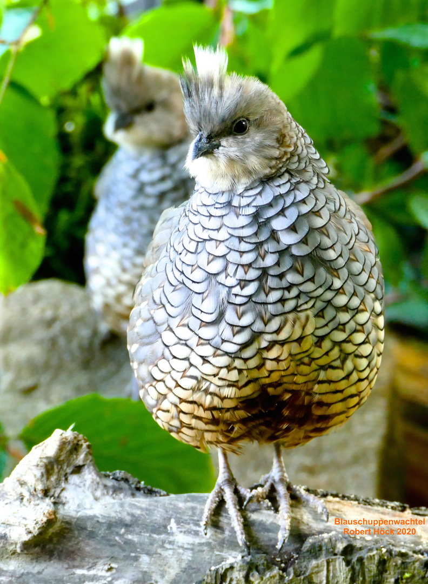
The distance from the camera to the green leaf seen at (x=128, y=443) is 44 centimeters.
